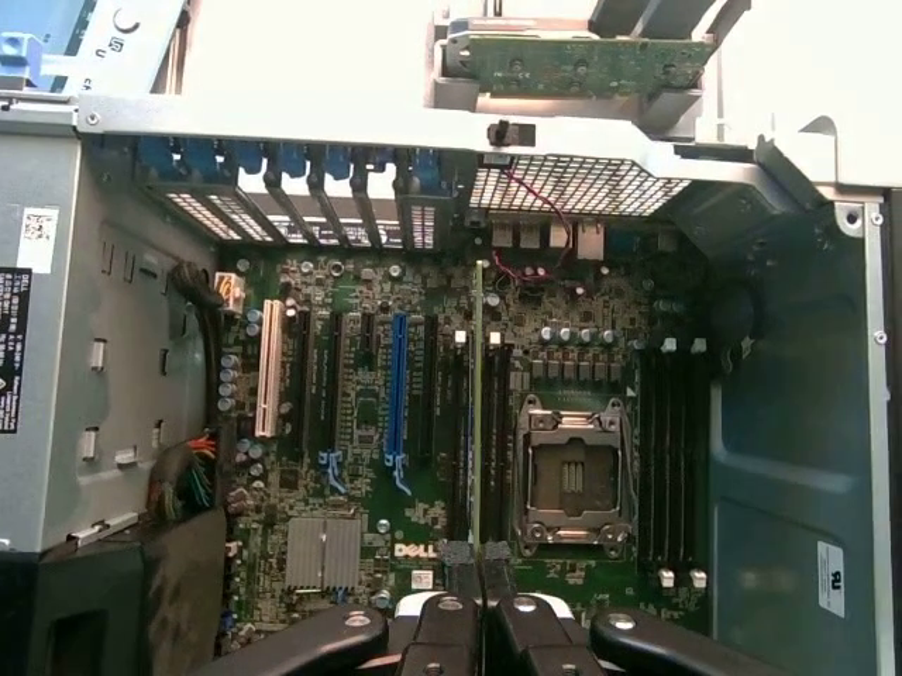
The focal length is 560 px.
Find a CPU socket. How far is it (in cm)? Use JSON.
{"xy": [574, 472], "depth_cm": 36.1}
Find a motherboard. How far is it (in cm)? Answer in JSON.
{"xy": [424, 402], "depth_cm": 36.0}
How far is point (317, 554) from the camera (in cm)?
34.3
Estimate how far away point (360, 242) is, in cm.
35.7
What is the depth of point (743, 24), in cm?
41.8
